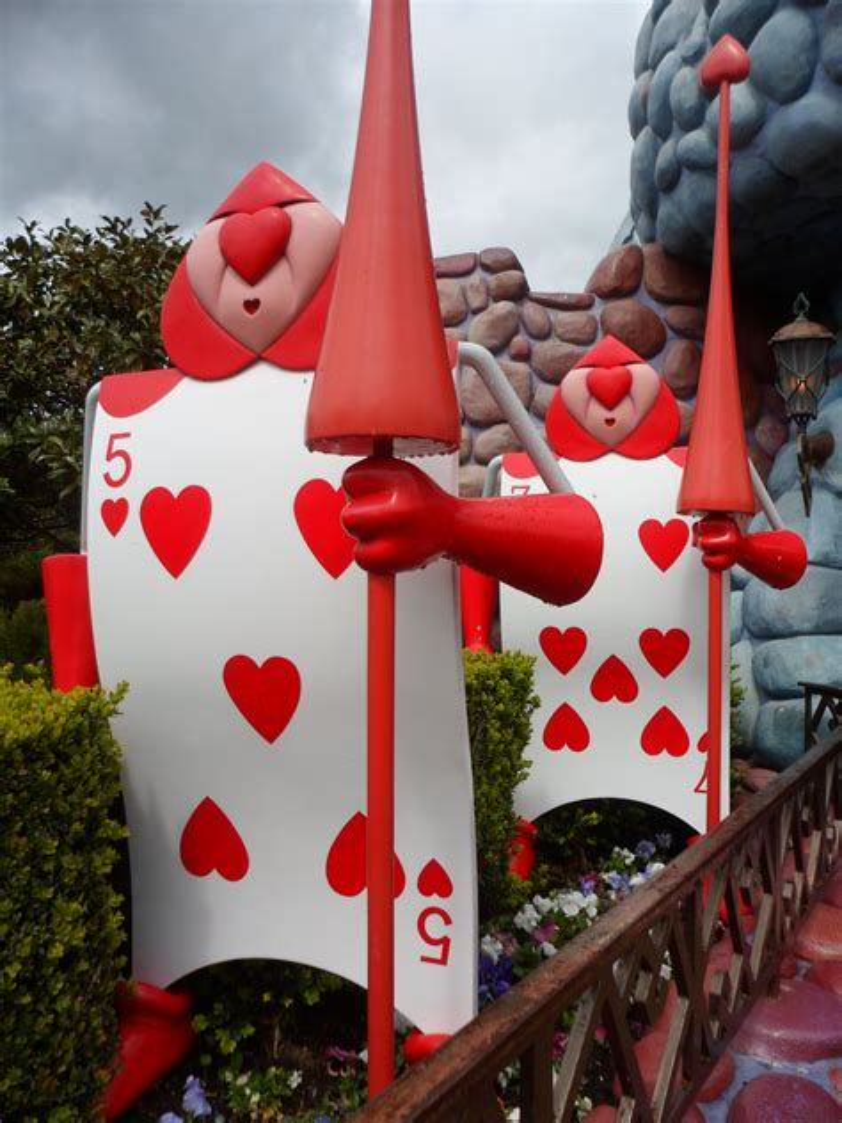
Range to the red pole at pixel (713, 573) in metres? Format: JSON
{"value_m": 3.37}

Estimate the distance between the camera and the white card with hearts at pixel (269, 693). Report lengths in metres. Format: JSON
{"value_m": 2.46}

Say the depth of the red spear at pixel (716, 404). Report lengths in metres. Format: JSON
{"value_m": 3.34}

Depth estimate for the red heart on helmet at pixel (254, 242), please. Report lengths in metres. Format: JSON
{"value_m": 2.39}

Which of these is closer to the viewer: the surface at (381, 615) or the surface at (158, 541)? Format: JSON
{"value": "surface at (381, 615)"}

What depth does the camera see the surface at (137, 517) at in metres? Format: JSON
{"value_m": 2.53}

